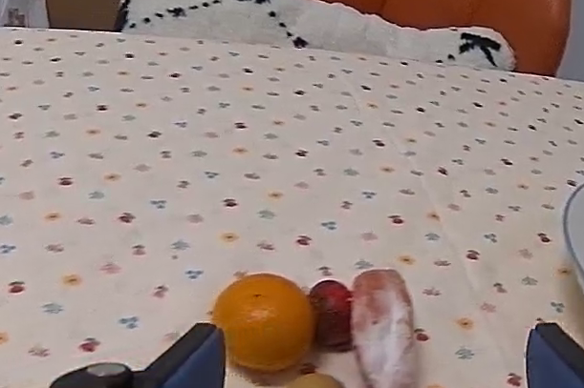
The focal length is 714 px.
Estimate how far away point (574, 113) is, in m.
0.589
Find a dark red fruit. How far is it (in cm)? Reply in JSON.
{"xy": [332, 312], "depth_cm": 28.5}
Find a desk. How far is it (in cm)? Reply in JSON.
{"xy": [158, 143], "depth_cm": 40.7}
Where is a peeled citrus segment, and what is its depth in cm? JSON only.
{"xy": [387, 353], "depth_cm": 25.8}
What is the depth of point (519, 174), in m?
0.469
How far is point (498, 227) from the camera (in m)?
0.403
